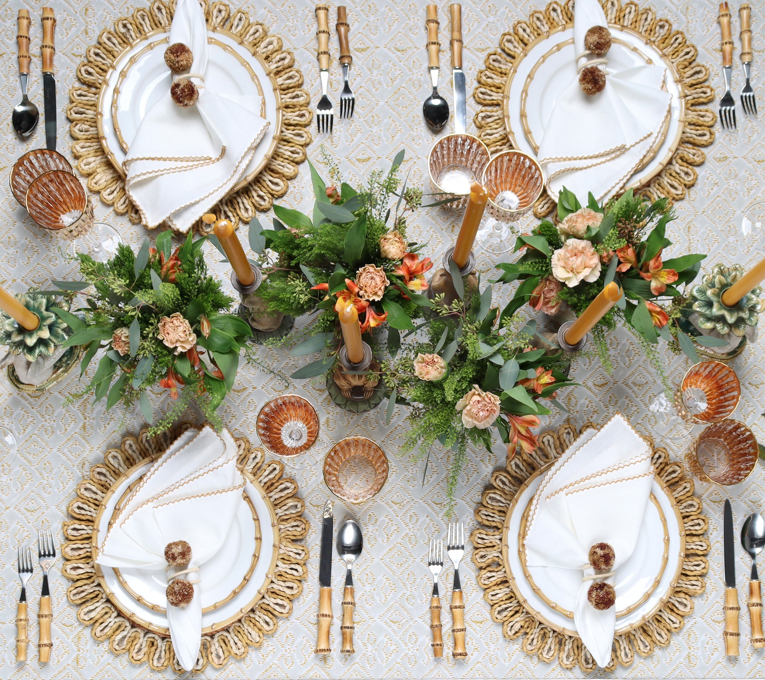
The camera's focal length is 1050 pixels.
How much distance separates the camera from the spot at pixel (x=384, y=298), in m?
1.43 m
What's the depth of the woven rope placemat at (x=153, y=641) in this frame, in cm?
157 cm
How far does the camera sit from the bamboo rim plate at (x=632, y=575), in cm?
159 cm
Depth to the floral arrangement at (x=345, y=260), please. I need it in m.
1.44 m
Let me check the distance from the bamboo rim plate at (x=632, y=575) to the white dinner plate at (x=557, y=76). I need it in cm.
80 cm
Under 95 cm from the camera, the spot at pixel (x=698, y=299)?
No
